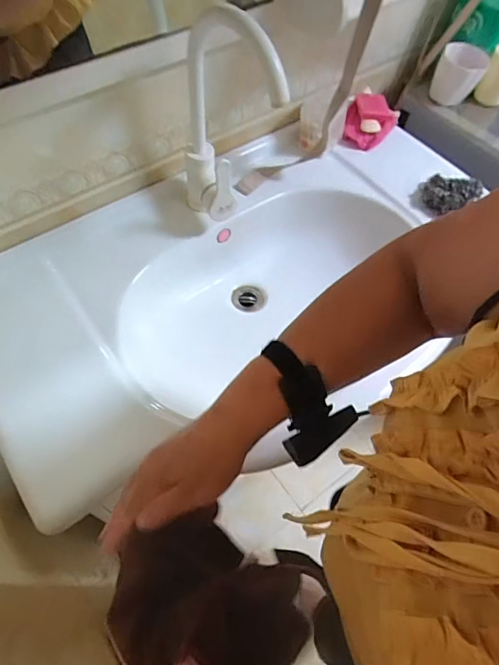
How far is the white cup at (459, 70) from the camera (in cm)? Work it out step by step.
Opposite edges: (471, 45), (442, 106)
Real size ≈ 13.6 cm
Size in pixels = √((471 - 442)² + (106 - 45)²) = 68 px
Focal length ≈ 430 px
Distance = focal length × real size / size in pixels = 430 × 13.6 / 68 = 86.0 cm
